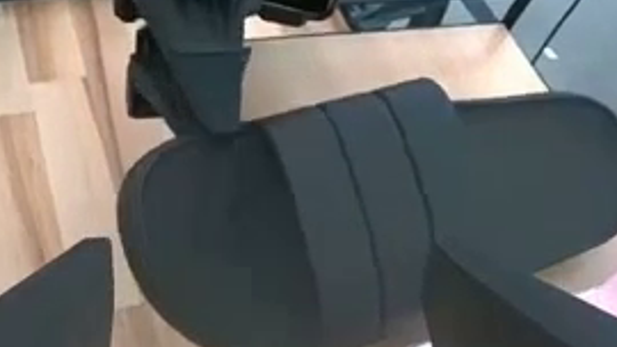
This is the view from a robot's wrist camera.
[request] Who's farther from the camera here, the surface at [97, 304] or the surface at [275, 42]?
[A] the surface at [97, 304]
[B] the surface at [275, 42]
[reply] B
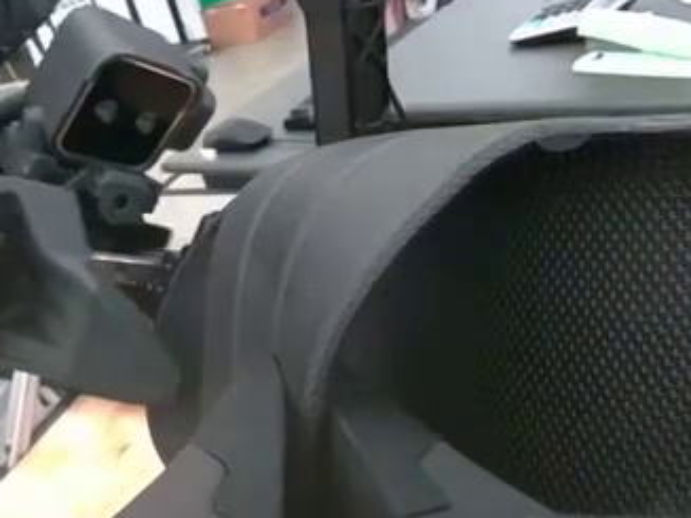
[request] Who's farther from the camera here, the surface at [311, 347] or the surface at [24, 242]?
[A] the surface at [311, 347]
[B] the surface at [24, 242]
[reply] B
